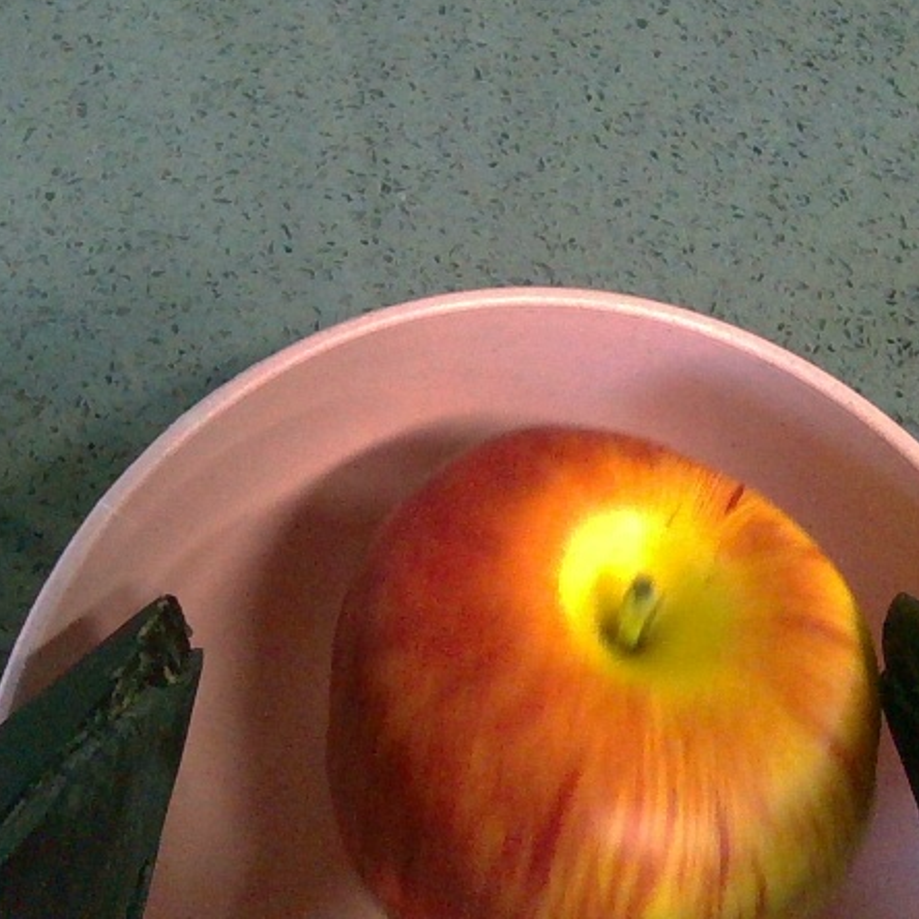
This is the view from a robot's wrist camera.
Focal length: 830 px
- What's the distance between the gripper's fingertips and the bowl at (284, 464)?
- 4.5 centimetres.
- What is the separation between the fingertips and the apple at (603, 682)?
- 1.8 centimetres.
